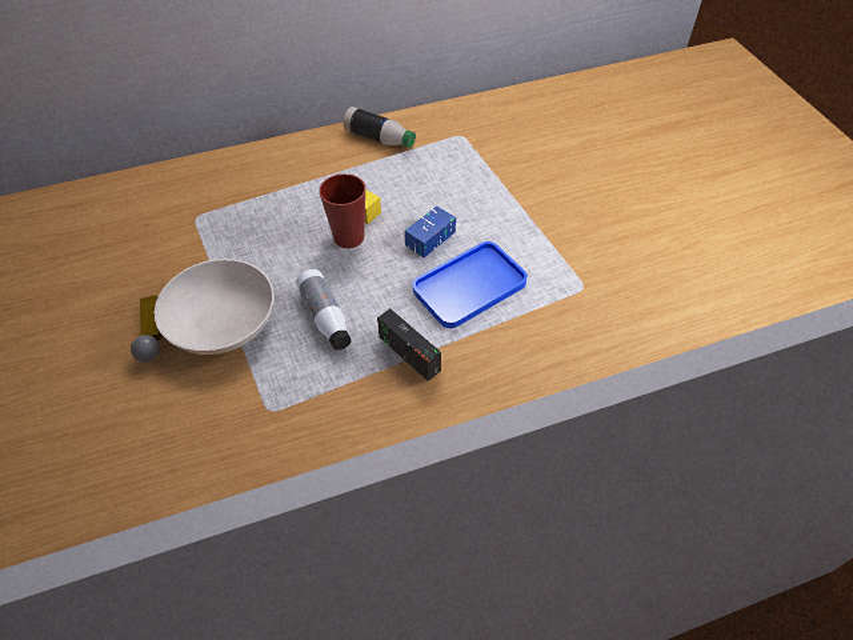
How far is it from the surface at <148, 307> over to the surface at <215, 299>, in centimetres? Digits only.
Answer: 9.9
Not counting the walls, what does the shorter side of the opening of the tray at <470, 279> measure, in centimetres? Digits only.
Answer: 9.7
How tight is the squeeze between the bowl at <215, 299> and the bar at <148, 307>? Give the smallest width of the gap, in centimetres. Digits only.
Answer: 1.7
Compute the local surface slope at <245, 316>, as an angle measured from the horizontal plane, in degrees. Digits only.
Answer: 4
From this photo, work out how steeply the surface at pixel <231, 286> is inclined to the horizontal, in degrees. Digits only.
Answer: 34
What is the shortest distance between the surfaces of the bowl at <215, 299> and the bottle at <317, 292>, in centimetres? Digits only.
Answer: 4.0
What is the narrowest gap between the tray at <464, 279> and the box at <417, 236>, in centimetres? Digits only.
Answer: 3.8
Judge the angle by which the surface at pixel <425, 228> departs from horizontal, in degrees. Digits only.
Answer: 0
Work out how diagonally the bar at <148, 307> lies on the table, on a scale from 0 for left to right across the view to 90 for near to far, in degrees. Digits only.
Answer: 74
